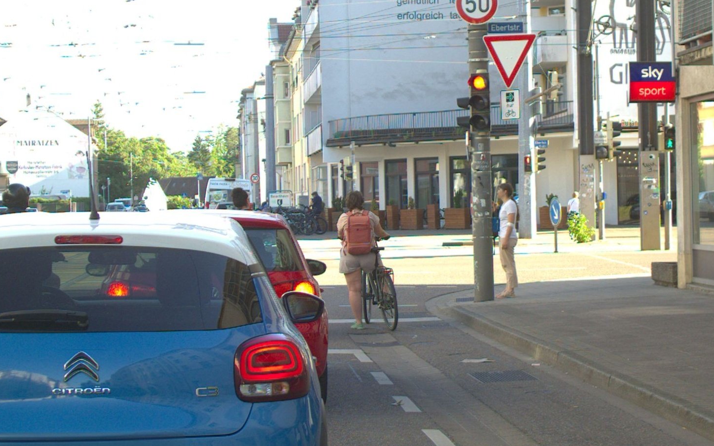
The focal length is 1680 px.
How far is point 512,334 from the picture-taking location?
18243 mm

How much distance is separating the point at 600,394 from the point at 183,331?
7957 millimetres

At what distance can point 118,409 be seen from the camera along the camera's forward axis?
18.3 feet

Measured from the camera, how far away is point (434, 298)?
2537 cm

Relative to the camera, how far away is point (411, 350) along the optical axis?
59.1 ft

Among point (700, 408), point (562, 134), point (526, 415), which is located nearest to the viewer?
point (700, 408)

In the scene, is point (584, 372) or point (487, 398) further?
point (584, 372)

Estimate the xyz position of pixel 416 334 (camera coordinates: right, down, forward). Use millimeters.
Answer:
(703, 1299, 19842)

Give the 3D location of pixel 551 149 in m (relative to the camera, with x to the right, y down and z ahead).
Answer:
(6.76, -2.53, 58.53)

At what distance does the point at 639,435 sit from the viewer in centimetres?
1084

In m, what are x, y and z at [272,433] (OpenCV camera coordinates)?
(-0.29, 0.71, 5.69)

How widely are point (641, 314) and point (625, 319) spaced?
1.79 ft

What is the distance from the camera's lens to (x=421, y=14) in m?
74.1

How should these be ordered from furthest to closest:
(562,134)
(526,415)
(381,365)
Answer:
1. (562,134)
2. (381,365)
3. (526,415)

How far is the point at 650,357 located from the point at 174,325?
9.44m

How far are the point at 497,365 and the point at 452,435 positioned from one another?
461 centimetres

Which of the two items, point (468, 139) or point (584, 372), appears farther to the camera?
point (468, 139)

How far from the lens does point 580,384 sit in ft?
45.8

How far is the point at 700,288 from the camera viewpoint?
23185 millimetres

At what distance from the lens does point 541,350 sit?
1651 centimetres

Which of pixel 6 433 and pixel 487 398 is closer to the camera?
pixel 6 433

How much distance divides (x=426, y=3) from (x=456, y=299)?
49979mm

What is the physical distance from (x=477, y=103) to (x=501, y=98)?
1.06 meters
